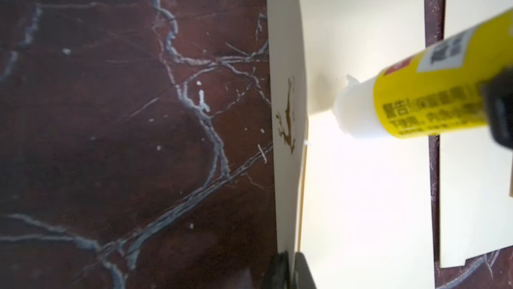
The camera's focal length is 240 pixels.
Question: left or right for the yellow glue stick seen at (426,92)
Answer: right

Question: How much distance separates the camera from the yellow glue stick seen at (426,92)?
Answer: roughly 6.6 cm

